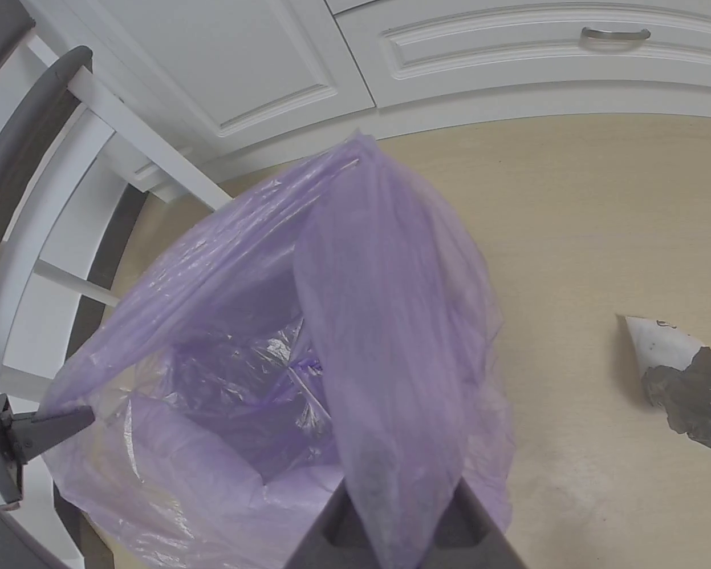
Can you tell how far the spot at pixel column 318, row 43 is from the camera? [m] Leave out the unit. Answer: 0.375
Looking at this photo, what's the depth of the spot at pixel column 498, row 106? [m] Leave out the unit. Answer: 0.433
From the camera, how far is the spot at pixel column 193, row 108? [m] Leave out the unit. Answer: 0.516
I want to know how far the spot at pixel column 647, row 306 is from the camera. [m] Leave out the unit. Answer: 0.263
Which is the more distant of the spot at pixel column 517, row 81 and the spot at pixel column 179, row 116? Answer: spot at pixel column 179, row 116
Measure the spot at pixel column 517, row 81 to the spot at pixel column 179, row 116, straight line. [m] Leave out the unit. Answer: 0.654
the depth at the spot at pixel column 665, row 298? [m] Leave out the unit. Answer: 0.252
